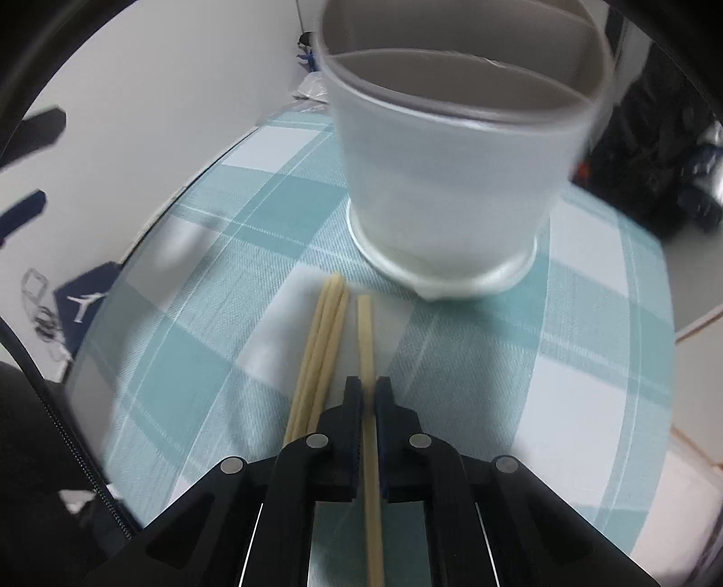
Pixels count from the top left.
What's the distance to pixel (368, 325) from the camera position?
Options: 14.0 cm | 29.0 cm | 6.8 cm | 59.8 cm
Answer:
14.0 cm
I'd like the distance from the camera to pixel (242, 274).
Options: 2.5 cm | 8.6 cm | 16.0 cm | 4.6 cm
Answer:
16.0 cm
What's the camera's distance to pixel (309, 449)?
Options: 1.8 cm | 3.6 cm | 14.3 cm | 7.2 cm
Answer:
7.2 cm
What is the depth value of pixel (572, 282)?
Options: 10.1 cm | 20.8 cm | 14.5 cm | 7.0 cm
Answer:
14.5 cm
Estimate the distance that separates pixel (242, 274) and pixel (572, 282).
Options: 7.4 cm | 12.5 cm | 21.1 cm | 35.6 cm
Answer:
21.1 cm
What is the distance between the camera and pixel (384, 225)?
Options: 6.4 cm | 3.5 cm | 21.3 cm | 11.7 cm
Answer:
11.7 cm
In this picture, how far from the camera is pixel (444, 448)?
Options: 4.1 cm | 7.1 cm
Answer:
7.1 cm
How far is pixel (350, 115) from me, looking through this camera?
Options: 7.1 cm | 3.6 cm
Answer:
7.1 cm
